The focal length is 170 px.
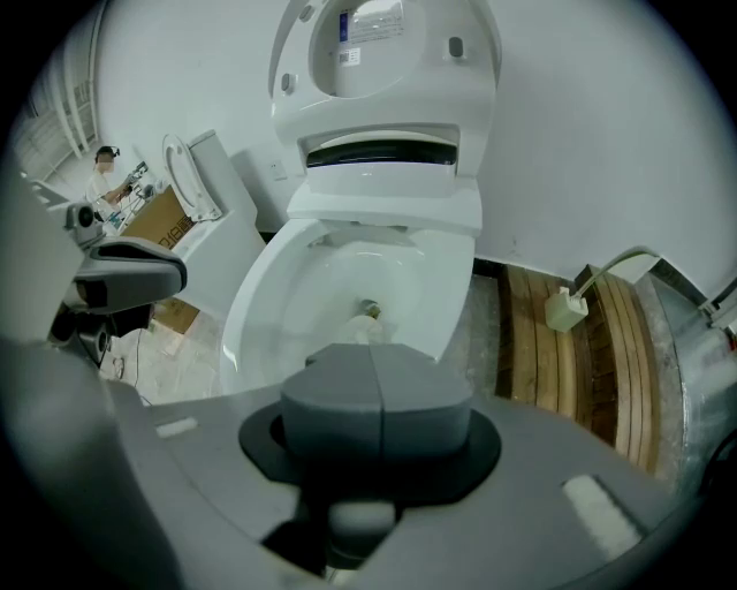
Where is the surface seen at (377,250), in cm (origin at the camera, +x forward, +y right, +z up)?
(43.0, 1.4, 10.3)

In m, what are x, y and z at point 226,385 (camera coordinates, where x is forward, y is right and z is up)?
(0.178, -0.198, -0.128)

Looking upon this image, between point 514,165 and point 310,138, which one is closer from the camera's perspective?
point 310,138

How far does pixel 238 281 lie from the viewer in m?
0.717

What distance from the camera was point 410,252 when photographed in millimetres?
374

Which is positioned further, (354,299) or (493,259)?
(493,259)

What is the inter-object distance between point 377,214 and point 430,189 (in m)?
0.103

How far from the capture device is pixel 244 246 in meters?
0.686

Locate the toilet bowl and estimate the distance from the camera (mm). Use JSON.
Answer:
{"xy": [259, 301], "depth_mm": 275}

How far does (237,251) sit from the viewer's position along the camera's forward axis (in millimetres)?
661

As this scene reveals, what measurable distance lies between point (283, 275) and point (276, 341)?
0.441ft

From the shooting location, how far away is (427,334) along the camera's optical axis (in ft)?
0.650

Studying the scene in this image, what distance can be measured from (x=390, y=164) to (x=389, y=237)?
16.4 cm

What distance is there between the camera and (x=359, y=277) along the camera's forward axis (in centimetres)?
45.6

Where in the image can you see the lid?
(386,52)

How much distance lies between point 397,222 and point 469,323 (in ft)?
1.565

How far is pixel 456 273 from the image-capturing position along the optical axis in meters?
0.234

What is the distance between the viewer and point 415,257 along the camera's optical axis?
1.191 ft

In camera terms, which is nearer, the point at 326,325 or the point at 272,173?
the point at 326,325

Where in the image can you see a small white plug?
[565, 308]
